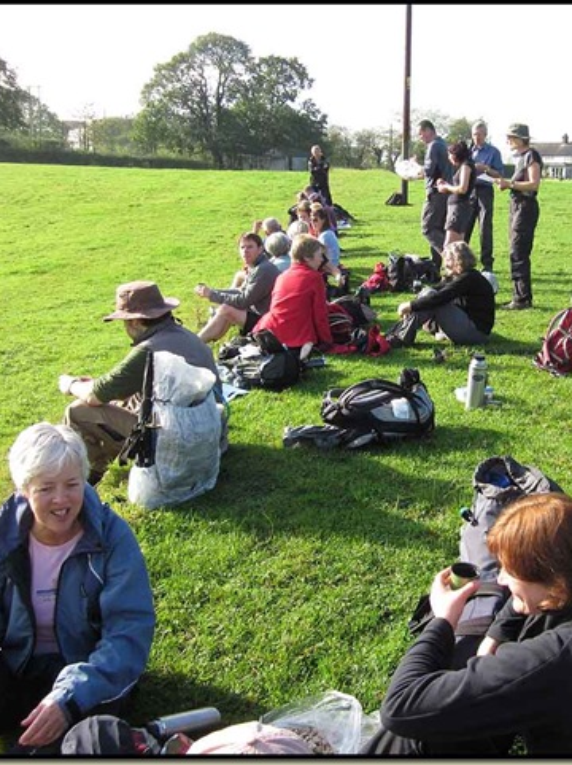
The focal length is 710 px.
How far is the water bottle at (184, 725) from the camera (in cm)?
293.8
